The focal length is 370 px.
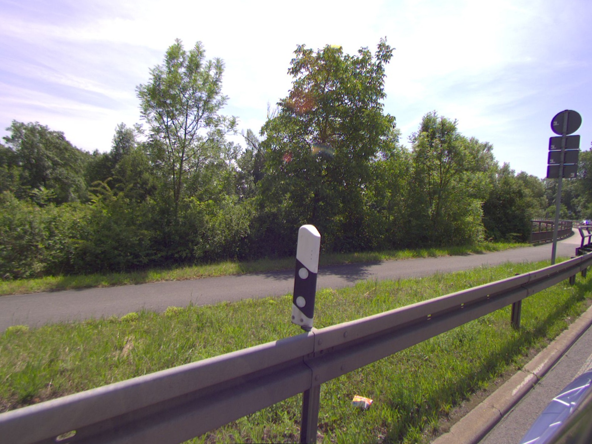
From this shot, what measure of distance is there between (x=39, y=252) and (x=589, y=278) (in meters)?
12.7

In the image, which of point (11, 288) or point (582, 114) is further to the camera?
point (582, 114)

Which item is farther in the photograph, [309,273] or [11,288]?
[309,273]

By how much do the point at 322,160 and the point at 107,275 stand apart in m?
6.54

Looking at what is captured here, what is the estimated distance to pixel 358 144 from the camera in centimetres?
1253

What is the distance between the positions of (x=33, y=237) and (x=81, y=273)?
133 centimetres

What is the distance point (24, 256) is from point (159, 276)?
3135mm

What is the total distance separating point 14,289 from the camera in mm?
6505

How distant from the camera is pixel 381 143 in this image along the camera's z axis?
41.3 ft

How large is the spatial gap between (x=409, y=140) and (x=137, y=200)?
40.6 ft

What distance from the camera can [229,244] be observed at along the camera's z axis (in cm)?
1102

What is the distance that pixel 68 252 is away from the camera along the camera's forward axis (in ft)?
27.6

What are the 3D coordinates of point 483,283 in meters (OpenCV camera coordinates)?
(3.68, 1.16, 7.52)

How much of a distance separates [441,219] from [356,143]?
6.17 meters

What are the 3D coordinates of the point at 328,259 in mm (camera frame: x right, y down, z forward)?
(929, 1043, 10849)

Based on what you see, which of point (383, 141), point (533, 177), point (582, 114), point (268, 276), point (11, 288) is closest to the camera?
point (11, 288)

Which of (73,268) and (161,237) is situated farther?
(161,237)

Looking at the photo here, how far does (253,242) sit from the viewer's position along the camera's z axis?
439 inches

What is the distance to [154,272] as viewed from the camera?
8407 mm

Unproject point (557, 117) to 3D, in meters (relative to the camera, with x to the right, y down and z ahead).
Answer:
(6.43, -2.48, 9.54)

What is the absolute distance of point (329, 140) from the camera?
1181 centimetres

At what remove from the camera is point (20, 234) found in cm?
859

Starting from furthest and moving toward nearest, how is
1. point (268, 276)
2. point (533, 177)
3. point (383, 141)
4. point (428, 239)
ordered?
point (533, 177) > point (428, 239) > point (383, 141) > point (268, 276)
